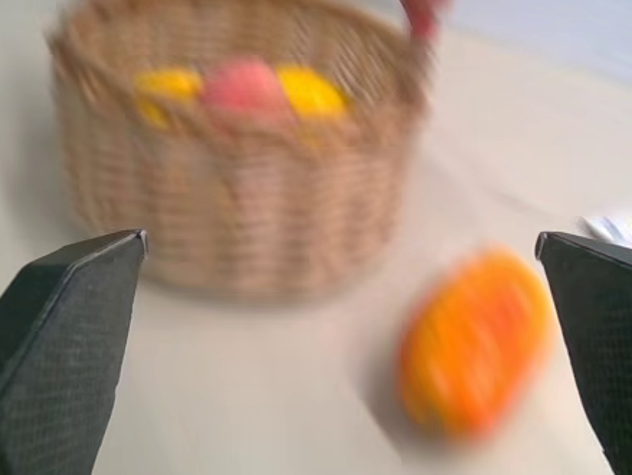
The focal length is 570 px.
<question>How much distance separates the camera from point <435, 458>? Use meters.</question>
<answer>Estimated at 0.233 m.</answer>
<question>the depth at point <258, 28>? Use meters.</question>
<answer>It's roughly 0.420 m from the lens.</answer>
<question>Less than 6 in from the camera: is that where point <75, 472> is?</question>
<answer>yes</answer>
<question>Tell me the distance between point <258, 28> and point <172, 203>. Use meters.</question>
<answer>About 0.211 m, straight-line.</answer>
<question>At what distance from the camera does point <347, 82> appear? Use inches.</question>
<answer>I'd estimate 16.6 in.</answer>
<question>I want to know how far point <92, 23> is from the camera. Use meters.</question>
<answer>0.313 m from the camera.</answer>
